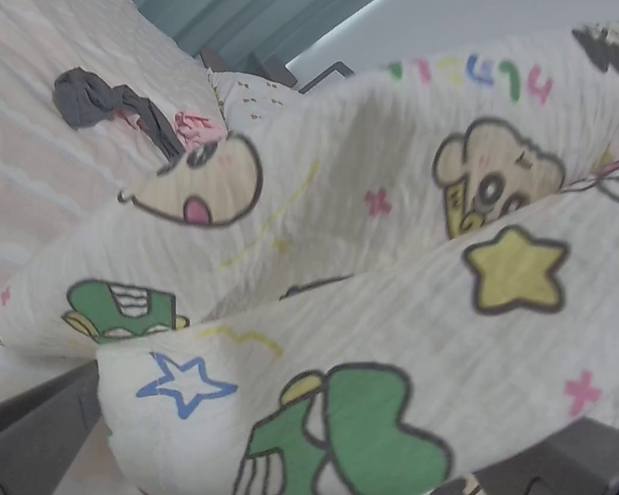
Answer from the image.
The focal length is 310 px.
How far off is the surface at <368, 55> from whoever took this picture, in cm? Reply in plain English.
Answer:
In this image, the depth of the surface at <368, 55> is roughly 115.0 cm.
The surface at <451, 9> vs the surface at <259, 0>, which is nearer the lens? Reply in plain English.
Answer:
Of the surface at <451, 9> and the surface at <259, 0>, nearest the camera position is the surface at <451, 9>.
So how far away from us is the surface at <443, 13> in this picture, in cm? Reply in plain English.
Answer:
Measured from the camera, the surface at <443, 13> is 102.0 cm away.
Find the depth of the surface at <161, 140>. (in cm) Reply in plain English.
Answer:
From the lens, the surface at <161, 140> is about 43.0 cm away.
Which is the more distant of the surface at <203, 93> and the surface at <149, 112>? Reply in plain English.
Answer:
Checking the surface at <203, 93> against the surface at <149, 112>, the farther from the camera turns out to be the surface at <203, 93>.
